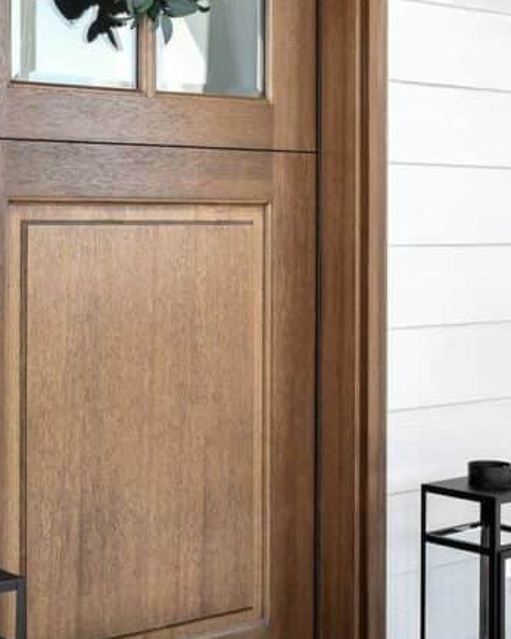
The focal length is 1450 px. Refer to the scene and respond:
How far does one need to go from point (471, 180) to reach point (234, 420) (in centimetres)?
75

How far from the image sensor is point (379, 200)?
292 centimetres

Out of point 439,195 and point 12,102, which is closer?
point 12,102

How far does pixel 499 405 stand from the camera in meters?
3.19

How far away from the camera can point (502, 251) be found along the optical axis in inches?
126

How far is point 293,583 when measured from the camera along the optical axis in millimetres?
3003

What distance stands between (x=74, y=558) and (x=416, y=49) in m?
1.24

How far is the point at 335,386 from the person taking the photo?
9.76 feet

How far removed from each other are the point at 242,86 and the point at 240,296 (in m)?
0.42

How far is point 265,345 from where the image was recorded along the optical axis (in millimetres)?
2939

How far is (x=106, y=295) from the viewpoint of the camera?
269cm

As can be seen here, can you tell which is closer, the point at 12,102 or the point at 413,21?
the point at 12,102

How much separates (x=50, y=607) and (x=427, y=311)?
99 centimetres

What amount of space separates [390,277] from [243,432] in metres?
0.44

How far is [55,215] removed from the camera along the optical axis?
260 cm

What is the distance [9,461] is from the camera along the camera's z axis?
8.41 feet

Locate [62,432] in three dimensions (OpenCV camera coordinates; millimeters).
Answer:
(-349, 204, 2641)

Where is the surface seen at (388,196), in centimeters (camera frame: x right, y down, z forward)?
(27, -25, 294)

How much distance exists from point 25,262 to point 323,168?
0.72 metres

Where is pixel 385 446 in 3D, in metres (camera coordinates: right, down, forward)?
(0.27, 0.26, 2.97)
